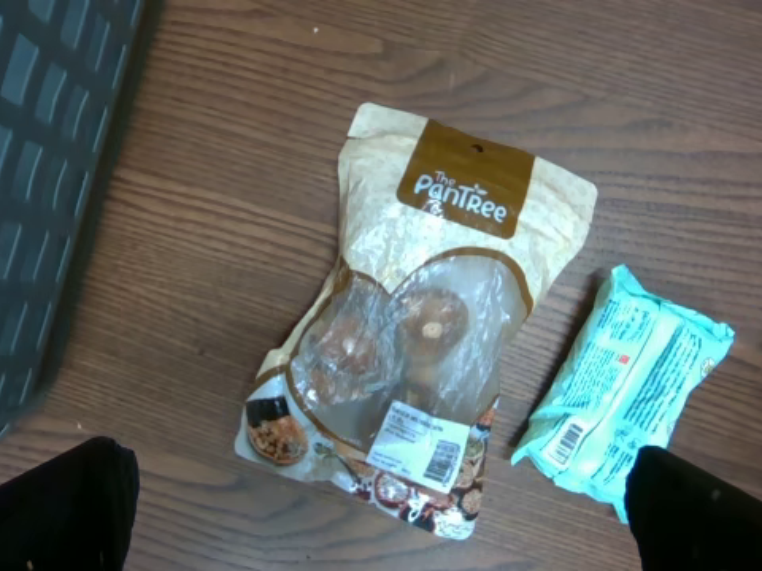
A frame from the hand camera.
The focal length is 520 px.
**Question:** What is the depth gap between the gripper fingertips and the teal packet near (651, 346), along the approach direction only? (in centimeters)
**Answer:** 16.9 centimetres.

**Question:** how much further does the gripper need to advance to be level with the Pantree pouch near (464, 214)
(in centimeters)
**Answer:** 20.2 centimetres.

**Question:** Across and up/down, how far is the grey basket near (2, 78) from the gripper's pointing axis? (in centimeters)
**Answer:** Left by 14.1 centimetres, up by 5.8 centimetres.

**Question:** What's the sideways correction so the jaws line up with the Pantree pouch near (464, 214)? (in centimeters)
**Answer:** Right by 4.8 centimetres.

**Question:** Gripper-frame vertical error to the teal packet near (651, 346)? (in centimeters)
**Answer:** Down by 8.2 centimetres.

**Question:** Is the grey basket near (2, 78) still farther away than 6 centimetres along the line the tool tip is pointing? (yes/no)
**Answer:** Yes.

